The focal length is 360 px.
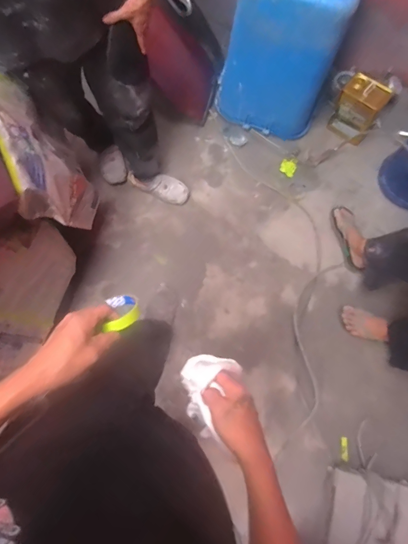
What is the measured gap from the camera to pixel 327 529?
122.3cm

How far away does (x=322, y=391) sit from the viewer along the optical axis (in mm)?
1346

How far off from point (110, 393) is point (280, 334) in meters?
0.79

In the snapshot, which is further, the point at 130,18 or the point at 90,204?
the point at 90,204

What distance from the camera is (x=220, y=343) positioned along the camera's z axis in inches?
52.33

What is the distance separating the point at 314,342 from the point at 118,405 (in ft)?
3.08

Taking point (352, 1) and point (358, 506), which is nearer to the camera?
point (352, 1)

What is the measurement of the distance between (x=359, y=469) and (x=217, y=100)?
4.896 ft

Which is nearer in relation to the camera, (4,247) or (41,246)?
(4,247)

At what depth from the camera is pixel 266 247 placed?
1.42m

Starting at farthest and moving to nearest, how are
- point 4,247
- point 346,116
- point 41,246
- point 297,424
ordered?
1. point 346,116
2. point 297,424
3. point 41,246
4. point 4,247

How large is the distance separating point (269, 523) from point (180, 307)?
0.97m

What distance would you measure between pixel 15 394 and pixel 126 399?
0.23 metres

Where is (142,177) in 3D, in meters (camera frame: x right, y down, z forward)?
(-0.234, -0.359, 1.332)

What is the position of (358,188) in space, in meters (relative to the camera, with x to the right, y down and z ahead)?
(0.658, -0.358, 1.548)

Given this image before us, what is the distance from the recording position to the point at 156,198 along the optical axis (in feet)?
4.61

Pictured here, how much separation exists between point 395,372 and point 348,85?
107.3 cm

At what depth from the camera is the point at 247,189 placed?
1501mm

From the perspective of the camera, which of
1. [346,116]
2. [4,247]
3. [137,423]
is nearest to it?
[137,423]

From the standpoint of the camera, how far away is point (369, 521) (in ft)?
3.99

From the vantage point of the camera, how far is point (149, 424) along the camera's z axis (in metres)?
0.60

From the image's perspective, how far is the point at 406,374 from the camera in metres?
1.32

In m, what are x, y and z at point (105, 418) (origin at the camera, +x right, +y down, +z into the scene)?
(-0.164, 0.241, 0.610)
